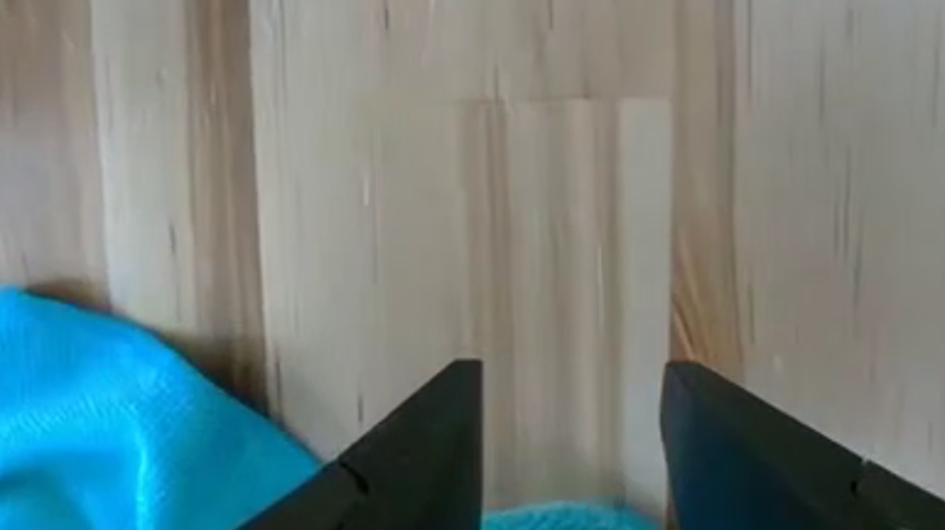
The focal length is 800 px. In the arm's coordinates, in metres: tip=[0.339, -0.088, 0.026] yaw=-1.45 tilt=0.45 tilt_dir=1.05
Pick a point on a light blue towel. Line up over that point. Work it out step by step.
Light blue towel: at (13, 435)
Where the gripper would land: (643, 351)
Gap right in the picture ~ -0.149 m
Gap up in the picture ~ -0.028 m
Picture right, in the arm's axes = (cos(yaw), sin(yaw)) = (cos(-1.45), sin(-1.45)) = (0.121, -0.993)
Picture up, in the arm's axes = (-sin(yaw), cos(yaw)) = (0.993, 0.121)
Move = gap right * picture right + gap up * picture up = -0.149 * (0.121, -0.993) + (-0.028) * (0.993, 0.121) = (-0.046, 0.145) m
Target = tip + move = (0.339, -0.088) + (-0.046, 0.145) = (0.293, 0.057) m
Distance to move = sqrt((-0.046)**2 + 0.145**2) = 0.152 m
Lined up before the move (within 0.02 m)? 0.152 >= 0.02, so no
